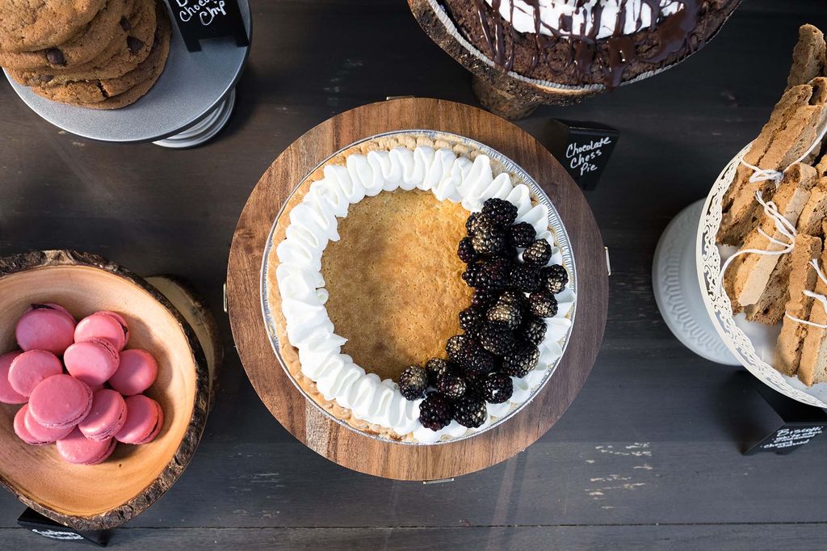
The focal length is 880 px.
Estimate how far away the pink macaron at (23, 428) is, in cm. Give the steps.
Opposite edges: (23, 405), (38, 445)
True span ≈ 3.4 cm
Apparent span = sqrt((38 - 23)^2 + (445 - 405)^2) = 43 px
Depth = focal length * true span / apparent span = 880 * 3.4 / 43 = 69.6 cm
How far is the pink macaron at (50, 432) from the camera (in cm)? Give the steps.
Opposite edges: (26, 406), (76, 426)
True span ≈ 4.3 cm
Apparent span = sqrt((76 - 26)^2 + (426 - 406)^2) = 54 px
Depth = focal length * true span / apparent span = 880 * 4.3 / 54 = 70.1 cm
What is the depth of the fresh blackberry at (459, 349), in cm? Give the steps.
Opposite edges: (457, 334), (457, 361)
True span ≈ 2.1 cm
Apparent span = 361 - 334 = 27 px
Depth = focal length * true span / apparent span = 880 * 2.1 / 27 = 68.4 cm
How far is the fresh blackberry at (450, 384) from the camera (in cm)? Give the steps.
Opposite edges: (438, 379), (465, 391)
True span ≈ 2.3 cm
Apparent span = sqrt((465 - 438)^2 + (391 - 379)^2) = 30 px
Depth = focal length * true span / apparent span = 880 * 2.3 / 30 = 67.5 cm
